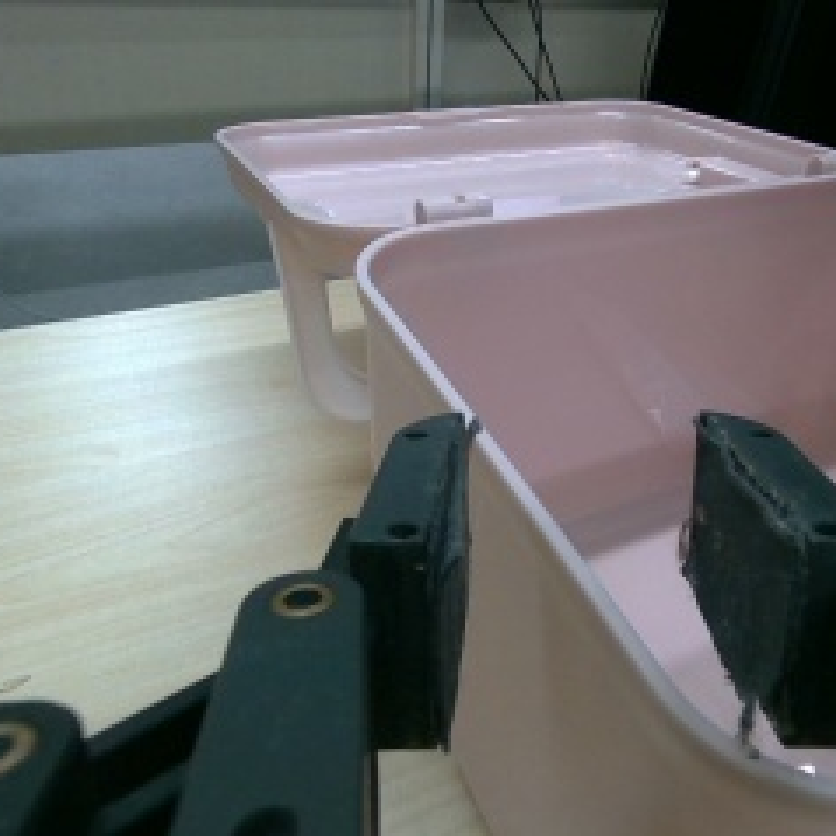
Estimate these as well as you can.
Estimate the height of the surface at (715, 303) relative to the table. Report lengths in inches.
3.7 inches.

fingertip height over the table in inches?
5.3 inches.

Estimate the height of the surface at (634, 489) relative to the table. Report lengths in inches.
0.7 inches.

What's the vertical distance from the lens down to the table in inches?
8.2 inches.

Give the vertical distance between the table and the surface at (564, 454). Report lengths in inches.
1.7 inches.

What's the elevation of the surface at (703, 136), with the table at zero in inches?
4.4 inches.

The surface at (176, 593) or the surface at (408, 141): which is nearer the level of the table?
The surface at (176, 593).

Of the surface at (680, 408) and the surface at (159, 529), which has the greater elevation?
The surface at (680, 408).

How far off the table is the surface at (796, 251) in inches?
4.3 inches.

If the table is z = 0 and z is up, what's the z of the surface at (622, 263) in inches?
4.4 inches.

